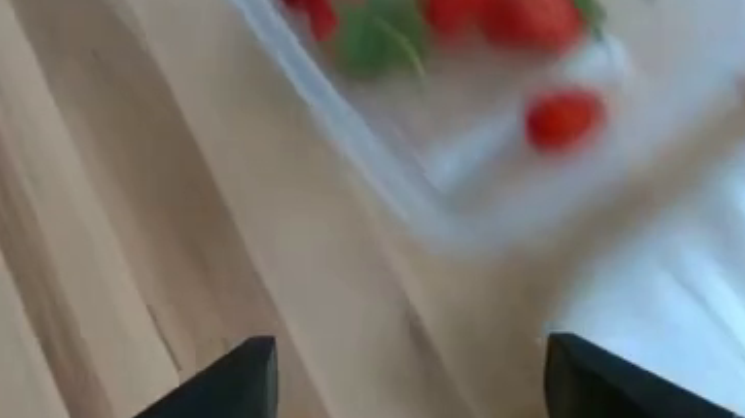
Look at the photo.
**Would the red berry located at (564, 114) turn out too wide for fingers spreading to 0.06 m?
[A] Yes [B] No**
B

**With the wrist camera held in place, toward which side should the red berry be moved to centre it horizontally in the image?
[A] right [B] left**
B

